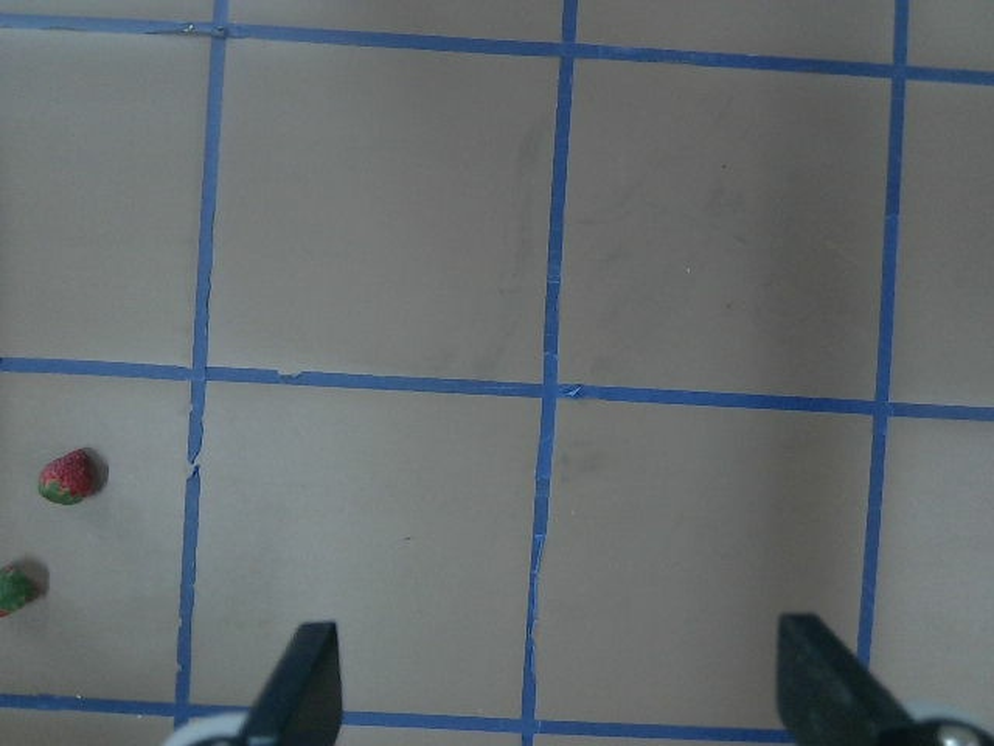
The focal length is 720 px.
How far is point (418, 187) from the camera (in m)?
0.50
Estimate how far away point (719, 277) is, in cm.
50.7
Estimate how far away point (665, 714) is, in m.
0.51
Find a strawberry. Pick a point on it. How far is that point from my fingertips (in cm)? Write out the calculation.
Where the fingertips would meet: at (554, 635), depth ≈ 16.0 cm
Strawberry: at (67, 481), depth ≈ 47.2 cm
Forward = object depth - fingertip depth = 47.2 - 16.0 = 31.2 cm
Right of the fingertips ≈ -29.6 cm
Down from the fingertips ≈ 1.2 cm
Straight-line distance = √(forward² + right² + down²) = √(31.2² + (-29.6)² + 1.2²) = 43.0 cm
